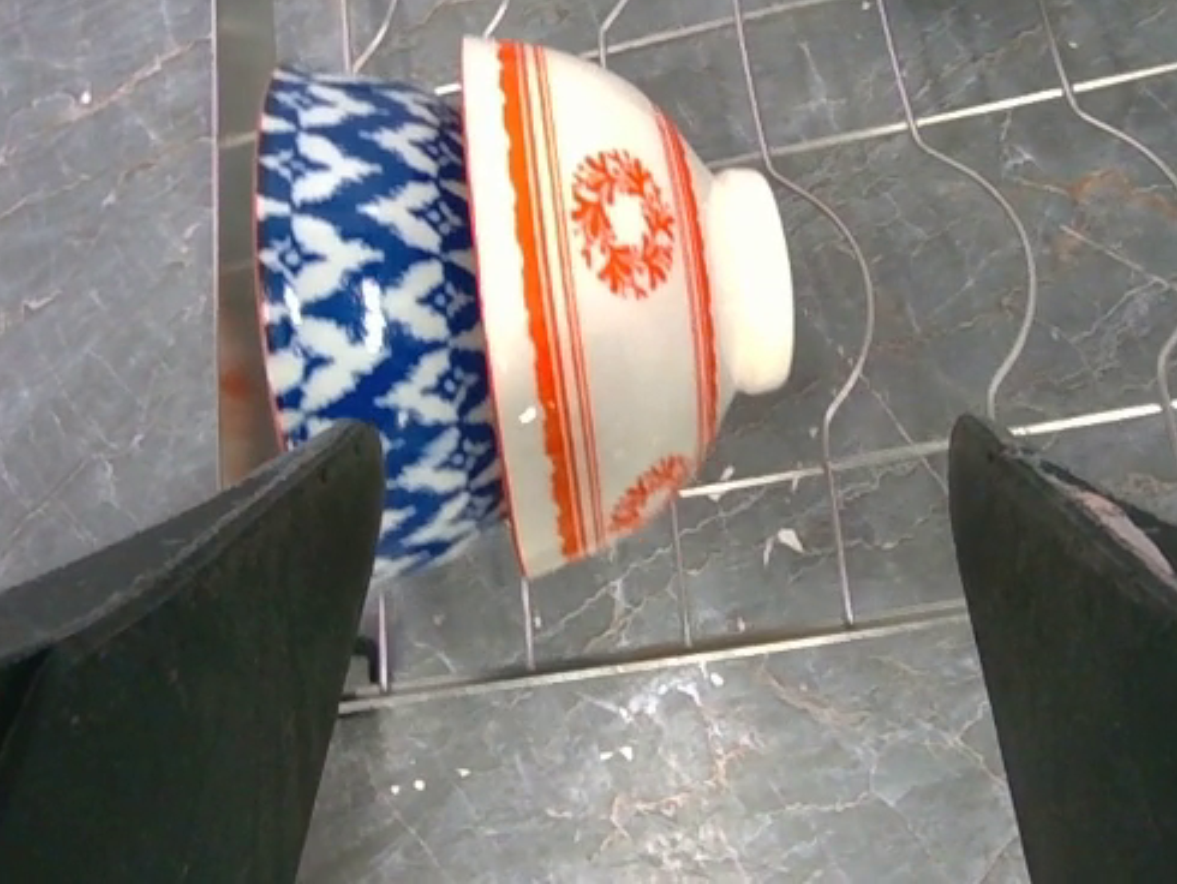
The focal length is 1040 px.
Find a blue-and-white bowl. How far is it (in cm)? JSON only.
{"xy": [363, 236], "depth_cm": 17.5}
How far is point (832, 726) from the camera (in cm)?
27.1
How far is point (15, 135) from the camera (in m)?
0.384
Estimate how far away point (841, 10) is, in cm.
32.5
